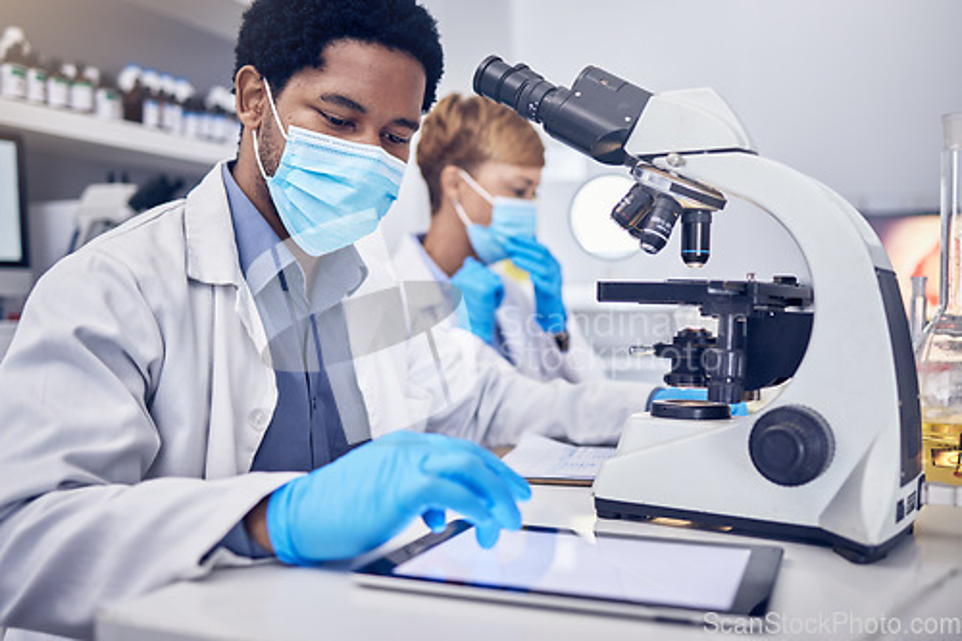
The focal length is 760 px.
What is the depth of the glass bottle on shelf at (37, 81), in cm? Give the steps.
Edges: (35, 51), (35, 104)
Physical span ≈ 14.4 cm
Span in the image = 104 − 51 = 53 px
Depth = focal length × physical span ÷ span in the image = 760 × 14.4 ÷ 53 = 206.5 cm
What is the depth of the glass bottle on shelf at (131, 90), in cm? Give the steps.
Edges: (129, 64), (139, 123)
Physical span ≈ 18.9 cm
Span in the image = √((139 − 129)² + (123 − 64)²) = 60 px
Depth = focal length × physical span ÷ span in the image = 760 × 18.9 ÷ 60 = 239.4 cm
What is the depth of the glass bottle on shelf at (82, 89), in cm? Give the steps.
Edges: (88, 65), (80, 112)
Physical span ≈ 13.6 cm
Span in the image = √((88 − 80)² + (112 − 65)²) = 48 px
Depth = focal length × physical span ÷ span in the image = 760 × 13.6 ÷ 48 = 215.3 cm
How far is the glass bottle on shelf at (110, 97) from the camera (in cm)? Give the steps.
Edges: (106, 76), (106, 119)
Physical span ≈ 12.6 cm
Span in the image = 119 − 76 = 43 px
Depth = focal length × physical span ÷ span in the image = 760 × 12.6 ÷ 43 = 222.7 cm
